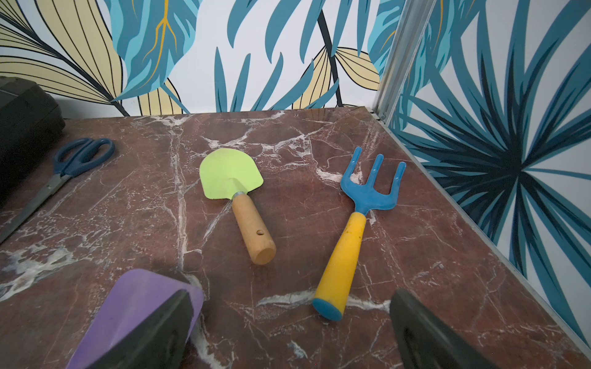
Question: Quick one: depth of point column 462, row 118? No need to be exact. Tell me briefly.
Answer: 0.31 metres or so.

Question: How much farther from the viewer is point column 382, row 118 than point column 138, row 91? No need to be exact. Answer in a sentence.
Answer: Point column 382, row 118 sits 0.10 metres further back.

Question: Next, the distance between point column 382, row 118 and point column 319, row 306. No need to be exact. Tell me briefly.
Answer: Estimated: 0.43 metres.

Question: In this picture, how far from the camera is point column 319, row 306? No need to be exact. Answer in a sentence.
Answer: Its depth is about 0.17 metres.

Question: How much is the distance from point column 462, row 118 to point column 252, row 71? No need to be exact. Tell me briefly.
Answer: Around 0.36 metres, point to point.

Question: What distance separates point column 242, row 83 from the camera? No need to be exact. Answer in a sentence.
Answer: I'd estimate 0.41 metres.

